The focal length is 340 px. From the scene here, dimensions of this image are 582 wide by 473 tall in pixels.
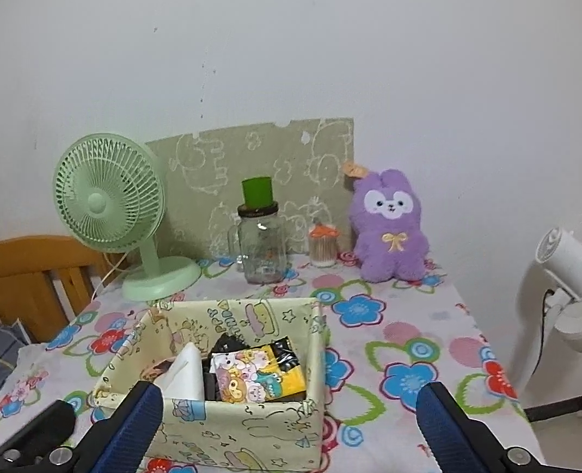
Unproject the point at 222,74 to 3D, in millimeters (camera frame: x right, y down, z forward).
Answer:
(-137, -337, 623)

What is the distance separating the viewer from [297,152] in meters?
0.669

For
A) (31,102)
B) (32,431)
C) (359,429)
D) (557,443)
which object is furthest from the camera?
(557,443)

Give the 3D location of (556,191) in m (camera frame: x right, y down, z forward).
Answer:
(0.641, -0.143, 0.626)

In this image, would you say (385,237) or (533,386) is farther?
(533,386)

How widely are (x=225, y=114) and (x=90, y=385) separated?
551mm

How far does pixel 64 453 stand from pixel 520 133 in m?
0.840

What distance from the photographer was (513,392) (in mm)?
298

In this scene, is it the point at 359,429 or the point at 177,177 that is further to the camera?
the point at 177,177

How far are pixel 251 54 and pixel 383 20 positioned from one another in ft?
0.892

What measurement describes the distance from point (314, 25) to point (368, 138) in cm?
26.1

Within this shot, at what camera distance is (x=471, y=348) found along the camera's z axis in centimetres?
38.3

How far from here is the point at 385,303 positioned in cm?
51.0

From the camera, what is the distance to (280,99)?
0.636m

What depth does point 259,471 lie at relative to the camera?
251 mm

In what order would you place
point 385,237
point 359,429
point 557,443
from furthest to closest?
point 557,443
point 385,237
point 359,429

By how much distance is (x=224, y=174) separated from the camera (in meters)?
0.696

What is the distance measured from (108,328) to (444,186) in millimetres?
715

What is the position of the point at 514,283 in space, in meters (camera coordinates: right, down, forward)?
(0.570, 0.097, 0.712)

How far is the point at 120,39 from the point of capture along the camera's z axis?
1.948ft

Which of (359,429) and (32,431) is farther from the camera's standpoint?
(359,429)

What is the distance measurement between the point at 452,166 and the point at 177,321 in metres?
0.604

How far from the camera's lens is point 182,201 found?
0.721 meters
